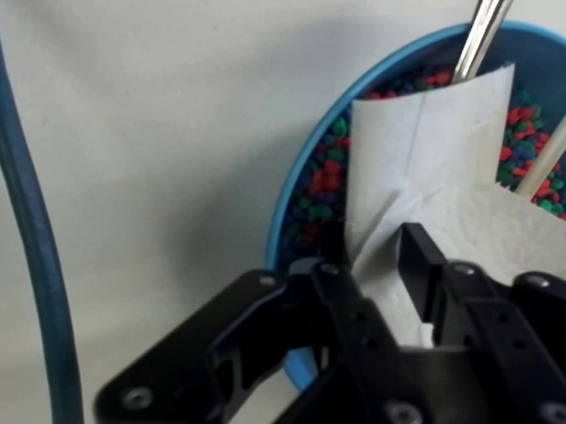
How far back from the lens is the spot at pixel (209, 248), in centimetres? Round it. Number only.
21
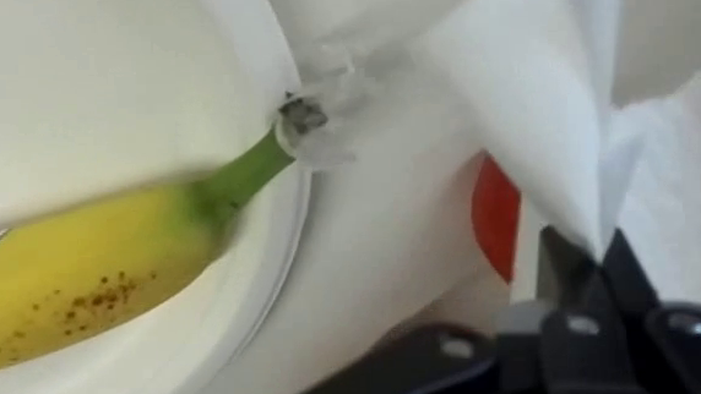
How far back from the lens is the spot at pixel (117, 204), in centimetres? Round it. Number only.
26
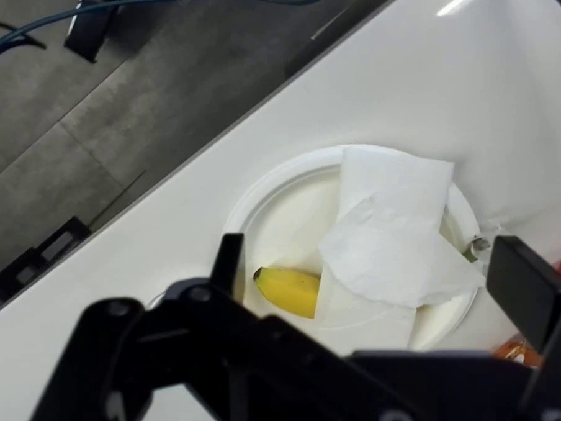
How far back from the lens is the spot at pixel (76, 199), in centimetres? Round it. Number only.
148
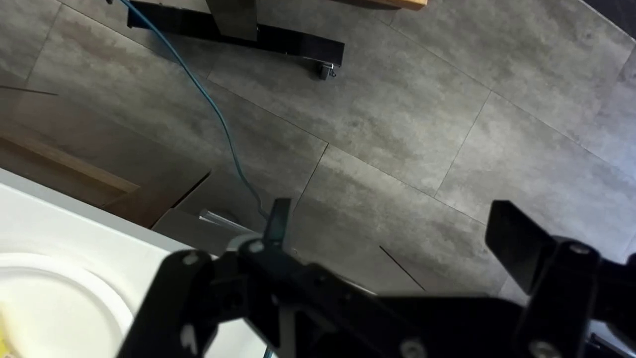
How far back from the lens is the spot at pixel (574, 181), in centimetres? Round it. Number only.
163
